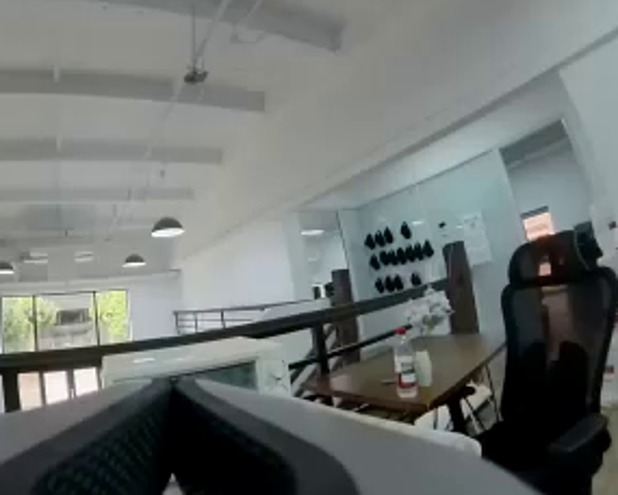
Question: Pick the farther one: point (142, 107) or point (256, 105).
Answer: point (256, 105)

Question: Please determine how far apart point (256, 105) and point (287, 118) are. Measure in centimetres. No need to be exact. Don't use digits.
Answer: forty-three centimetres

Question: distance from camera to point (287, 118)? Measure in centimetres. No need to be exact. Don't use digits.
Answer: four hundred seven centimetres

Question: Please report the distance between the lens and point (319, 77). Measure in centimetres. No need to be exact. Don't use digits.
Answer: three hundred fifty-six centimetres

Question: Does point (111, 155) or point (439, 90) sit farther from the camera?
Answer: point (111, 155)

Question: How far off is point (380, 265) from whoever took this picture? Measure in centimetres. No need to be exact. Don't use digits.
Answer: five hundred sixty-one centimetres

